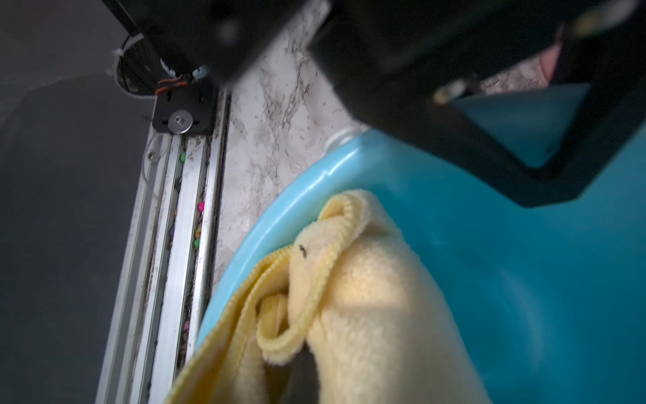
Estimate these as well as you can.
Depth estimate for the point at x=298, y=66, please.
12.2 inches.
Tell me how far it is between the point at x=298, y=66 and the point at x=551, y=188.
12.2 inches.
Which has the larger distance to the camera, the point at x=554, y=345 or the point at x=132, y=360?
The point at x=132, y=360.
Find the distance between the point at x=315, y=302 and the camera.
2.6 inches.
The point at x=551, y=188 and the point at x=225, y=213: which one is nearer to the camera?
The point at x=551, y=188.
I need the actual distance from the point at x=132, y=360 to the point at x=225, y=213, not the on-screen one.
6.3 inches.
